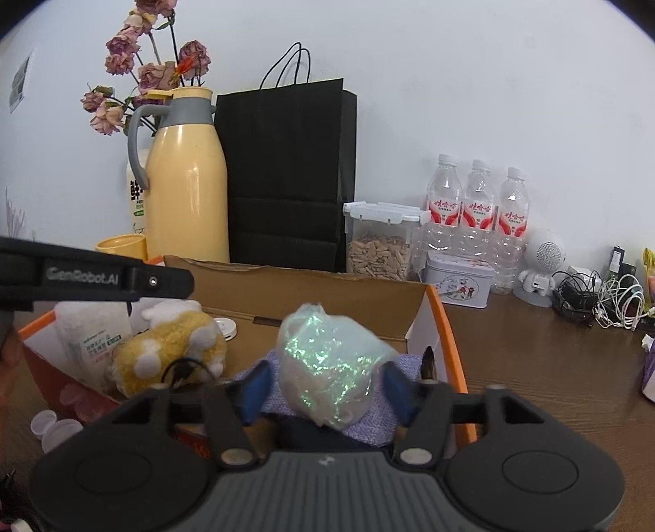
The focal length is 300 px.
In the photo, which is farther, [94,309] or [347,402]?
[94,309]

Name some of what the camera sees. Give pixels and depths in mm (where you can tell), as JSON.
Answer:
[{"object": "iridescent plastic bag", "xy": [332, 368], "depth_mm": 125}, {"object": "tin", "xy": [459, 282], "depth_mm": 417}, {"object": "white pack", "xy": [92, 327], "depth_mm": 186}, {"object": "purple cloth", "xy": [377, 426]}, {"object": "thin black cable", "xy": [180, 368]}, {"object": "plush toy", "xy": [164, 352], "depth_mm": 199}]

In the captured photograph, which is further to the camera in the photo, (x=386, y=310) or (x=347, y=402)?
(x=386, y=310)

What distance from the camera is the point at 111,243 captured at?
1.401 ft

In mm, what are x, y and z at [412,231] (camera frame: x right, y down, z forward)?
(120, -90, 413)

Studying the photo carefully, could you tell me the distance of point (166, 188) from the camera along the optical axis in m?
0.36

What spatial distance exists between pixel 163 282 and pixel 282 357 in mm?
61

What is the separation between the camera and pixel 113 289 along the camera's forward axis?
3.71 inches

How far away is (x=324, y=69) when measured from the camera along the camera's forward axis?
0.47 meters

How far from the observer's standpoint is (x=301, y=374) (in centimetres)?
12.4

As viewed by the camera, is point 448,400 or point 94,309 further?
point 94,309

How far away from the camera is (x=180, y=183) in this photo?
14.52 inches

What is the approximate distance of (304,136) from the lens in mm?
428

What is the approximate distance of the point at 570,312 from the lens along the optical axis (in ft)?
1.33

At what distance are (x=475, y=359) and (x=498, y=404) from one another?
255mm

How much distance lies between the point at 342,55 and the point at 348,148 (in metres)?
0.22

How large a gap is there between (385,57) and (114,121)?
1.714ft

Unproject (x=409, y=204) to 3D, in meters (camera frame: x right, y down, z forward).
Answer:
(0.148, -0.166, 0.526)
